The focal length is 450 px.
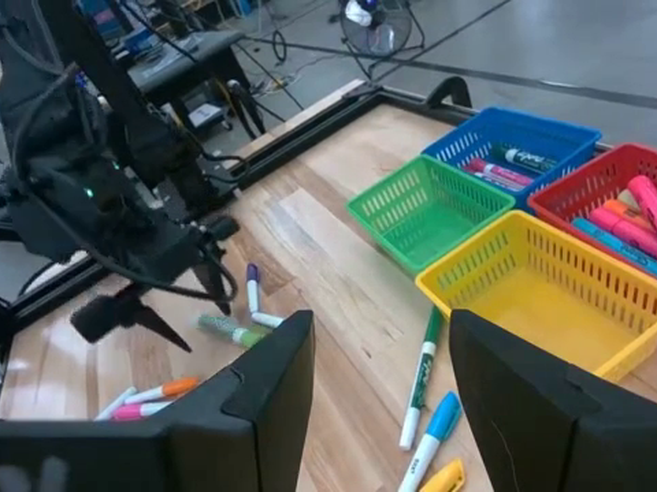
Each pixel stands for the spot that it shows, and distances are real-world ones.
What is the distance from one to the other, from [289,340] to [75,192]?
12.76 inches

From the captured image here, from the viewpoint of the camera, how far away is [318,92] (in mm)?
3439

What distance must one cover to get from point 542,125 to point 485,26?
3283mm

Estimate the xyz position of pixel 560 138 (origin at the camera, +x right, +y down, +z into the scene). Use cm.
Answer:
(23.8, -11.0, 44.8)

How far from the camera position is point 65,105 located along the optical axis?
0.36 meters

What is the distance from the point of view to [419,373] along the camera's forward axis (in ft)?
1.17

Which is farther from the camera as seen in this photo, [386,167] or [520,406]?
[386,167]

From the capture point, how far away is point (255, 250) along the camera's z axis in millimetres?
603

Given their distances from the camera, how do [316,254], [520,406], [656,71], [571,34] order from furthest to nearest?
[571,34], [656,71], [316,254], [520,406]

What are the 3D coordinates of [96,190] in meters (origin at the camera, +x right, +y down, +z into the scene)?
(-0.185, -0.044, 0.356)

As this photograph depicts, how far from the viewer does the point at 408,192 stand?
0.51 metres

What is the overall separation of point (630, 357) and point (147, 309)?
41.1cm

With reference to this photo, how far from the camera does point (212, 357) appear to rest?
479 mm

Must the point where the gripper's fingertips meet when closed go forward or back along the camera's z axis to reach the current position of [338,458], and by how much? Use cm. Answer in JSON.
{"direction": "forward", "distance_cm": 23.1}

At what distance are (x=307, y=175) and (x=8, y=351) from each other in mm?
521

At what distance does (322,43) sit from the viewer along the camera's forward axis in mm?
4098

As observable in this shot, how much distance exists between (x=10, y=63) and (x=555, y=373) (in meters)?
0.47

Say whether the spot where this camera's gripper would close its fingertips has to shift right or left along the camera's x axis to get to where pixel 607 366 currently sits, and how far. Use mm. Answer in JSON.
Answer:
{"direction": "right", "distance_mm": 150}

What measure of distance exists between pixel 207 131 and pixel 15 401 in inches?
125.85

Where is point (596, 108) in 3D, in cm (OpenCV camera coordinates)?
(122.6, -63.0, 199.0)

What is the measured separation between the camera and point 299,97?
346.1 cm

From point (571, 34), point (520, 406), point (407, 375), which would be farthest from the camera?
point (571, 34)

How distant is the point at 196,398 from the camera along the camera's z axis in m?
0.07

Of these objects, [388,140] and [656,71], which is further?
[656,71]

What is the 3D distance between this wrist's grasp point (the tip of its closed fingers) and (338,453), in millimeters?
273

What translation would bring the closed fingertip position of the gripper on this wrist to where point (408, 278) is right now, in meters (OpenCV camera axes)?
(0.069, 0.014, 0.343)
